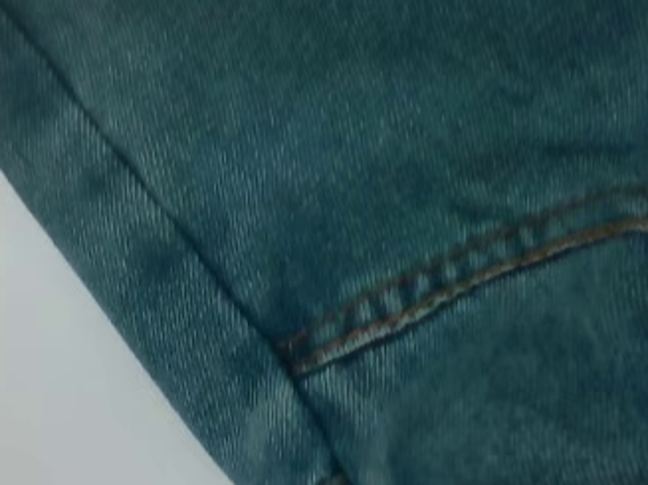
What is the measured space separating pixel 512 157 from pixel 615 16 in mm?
32

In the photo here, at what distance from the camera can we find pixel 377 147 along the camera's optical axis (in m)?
0.22

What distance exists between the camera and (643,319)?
201 mm

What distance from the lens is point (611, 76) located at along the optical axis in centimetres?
21.5

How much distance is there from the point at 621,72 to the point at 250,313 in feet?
0.27

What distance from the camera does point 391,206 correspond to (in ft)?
0.72

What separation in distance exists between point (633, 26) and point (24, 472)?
14.3 cm

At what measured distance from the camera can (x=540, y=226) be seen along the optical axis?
21.3 centimetres

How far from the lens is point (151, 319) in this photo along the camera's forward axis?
0.23 metres

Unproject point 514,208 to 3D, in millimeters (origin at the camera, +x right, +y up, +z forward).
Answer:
(34, 6, 215)

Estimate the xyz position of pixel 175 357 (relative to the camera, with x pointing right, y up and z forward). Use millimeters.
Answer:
(-28, -21, 226)

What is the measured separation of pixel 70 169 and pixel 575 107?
99mm

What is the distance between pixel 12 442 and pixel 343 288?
0.242ft

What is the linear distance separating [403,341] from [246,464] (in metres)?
0.04

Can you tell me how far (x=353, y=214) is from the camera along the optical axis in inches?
8.73

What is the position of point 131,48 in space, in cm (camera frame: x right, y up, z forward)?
(-3.8, 3.8, 24.0)

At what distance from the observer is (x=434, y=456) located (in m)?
0.21

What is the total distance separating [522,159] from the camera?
0.710 feet
